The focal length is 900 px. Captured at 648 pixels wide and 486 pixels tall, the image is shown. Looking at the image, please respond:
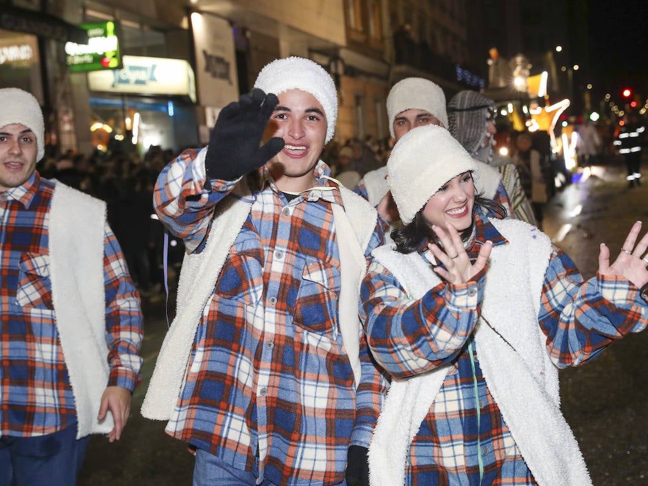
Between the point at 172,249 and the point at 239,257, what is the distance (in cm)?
737

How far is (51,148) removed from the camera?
13.8 meters

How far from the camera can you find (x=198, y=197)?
2.49 meters

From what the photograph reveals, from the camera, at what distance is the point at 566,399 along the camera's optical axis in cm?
647

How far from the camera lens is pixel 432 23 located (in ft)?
150

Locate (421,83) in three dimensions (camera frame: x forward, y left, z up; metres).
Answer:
(4.46, -0.48, 0.79)

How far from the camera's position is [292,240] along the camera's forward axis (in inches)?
110

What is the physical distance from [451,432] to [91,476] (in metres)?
3.55

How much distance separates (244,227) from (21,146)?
118 centimetres

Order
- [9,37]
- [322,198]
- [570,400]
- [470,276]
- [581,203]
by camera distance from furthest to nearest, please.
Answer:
[581,203] > [9,37] > [570,400] > [322,198] > [470,276]

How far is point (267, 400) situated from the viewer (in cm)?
268

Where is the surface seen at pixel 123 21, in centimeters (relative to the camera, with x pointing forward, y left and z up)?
(1944, 429, 476)

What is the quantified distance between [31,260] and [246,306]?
1.06m

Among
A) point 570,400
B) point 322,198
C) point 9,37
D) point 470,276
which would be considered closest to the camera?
point 470,276

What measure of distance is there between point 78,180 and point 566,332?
937 centimetres

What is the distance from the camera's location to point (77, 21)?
1725 centimetres

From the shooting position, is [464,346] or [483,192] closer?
[464,346]

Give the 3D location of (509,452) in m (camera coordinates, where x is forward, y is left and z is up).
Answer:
(2.65, -0.55, -0.62)

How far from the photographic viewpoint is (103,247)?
3563mm

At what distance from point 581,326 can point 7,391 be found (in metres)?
2.03

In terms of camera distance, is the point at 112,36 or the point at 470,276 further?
the point at 112,36

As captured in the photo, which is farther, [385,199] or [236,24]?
[236,24]

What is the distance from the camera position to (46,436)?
3.31m
